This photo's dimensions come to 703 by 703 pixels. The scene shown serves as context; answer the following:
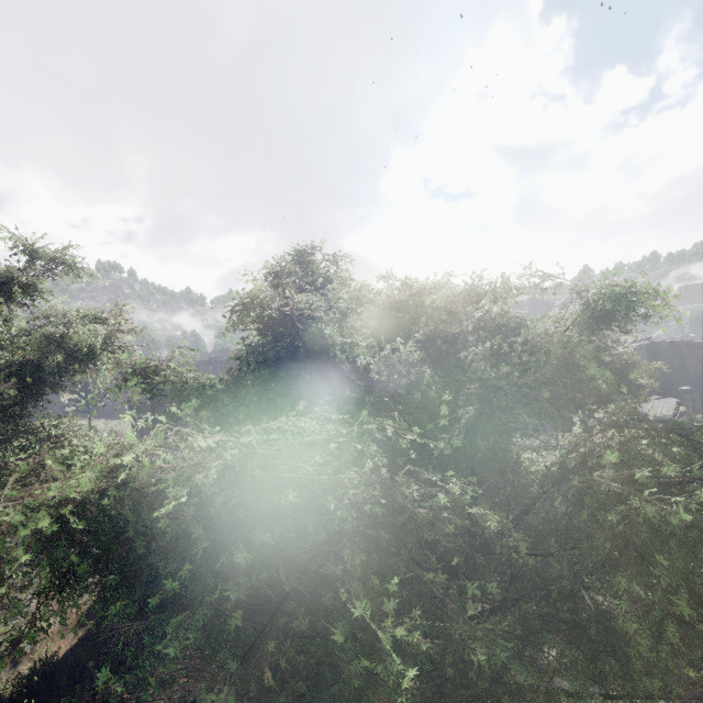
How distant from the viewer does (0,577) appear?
6020 mm

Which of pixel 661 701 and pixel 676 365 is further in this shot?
pixel 676 365

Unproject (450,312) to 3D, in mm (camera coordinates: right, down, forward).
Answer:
(1452, -569, 5133)

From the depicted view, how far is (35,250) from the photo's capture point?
6.55m

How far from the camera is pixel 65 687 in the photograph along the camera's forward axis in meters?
6.87

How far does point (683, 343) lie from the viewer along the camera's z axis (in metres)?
28.6

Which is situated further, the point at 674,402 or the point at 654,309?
the point at 674,402

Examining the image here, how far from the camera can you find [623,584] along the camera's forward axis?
5.41 feet

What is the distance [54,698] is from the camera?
687 centimetres

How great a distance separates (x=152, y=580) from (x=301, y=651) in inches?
67.5

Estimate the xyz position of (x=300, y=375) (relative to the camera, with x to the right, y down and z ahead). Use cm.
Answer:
(-58, 27, 399)

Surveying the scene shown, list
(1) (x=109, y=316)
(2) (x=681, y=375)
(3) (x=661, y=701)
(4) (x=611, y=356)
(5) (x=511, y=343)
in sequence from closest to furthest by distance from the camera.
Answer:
1. (5) (x=511, y=343)
2. (3) (x=661, y=701)
3. (1) (x=109, y=316)
4. (4) (x=611, y=356)
5. (2) (x=681, y=375)

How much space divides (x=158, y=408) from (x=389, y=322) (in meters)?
14.0

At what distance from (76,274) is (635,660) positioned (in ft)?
34.4

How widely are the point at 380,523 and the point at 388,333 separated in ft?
16.2

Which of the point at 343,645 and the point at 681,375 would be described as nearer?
the point at 343,645

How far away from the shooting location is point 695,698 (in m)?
3.05

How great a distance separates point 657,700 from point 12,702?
1023 cm

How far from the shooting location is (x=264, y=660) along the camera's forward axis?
1489mm

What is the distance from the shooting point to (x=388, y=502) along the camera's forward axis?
2.39 meters

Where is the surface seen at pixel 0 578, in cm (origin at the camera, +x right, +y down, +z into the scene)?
(-602, 389, 603)

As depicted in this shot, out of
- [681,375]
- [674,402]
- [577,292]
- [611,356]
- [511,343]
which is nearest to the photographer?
[577,292]

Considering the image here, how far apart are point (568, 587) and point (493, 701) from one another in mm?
1170
